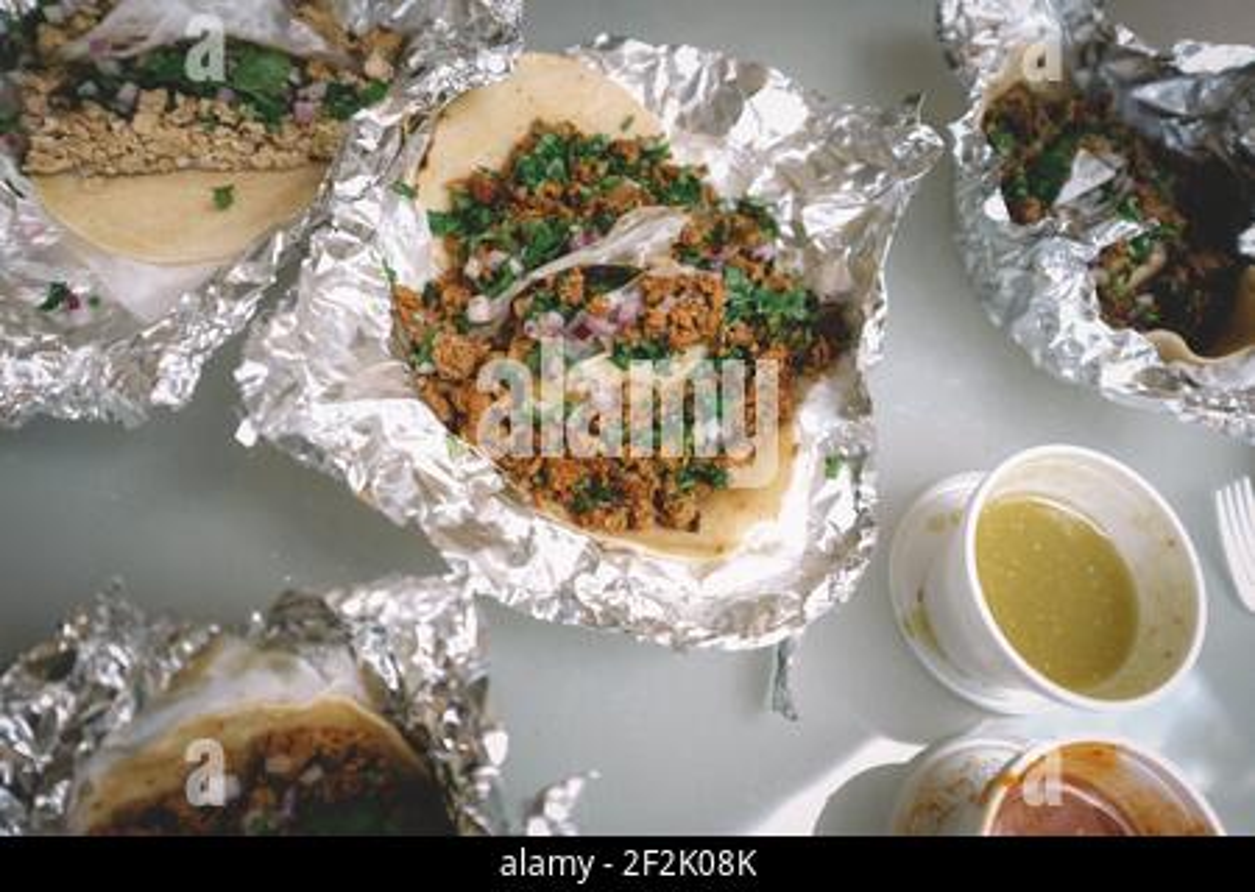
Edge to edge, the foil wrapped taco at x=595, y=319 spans 7.1 inches.
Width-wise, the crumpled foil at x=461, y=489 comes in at 7.0 inches.
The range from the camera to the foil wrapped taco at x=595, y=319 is 20.0 inches.
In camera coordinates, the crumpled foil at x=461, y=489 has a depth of 18.9 inches.
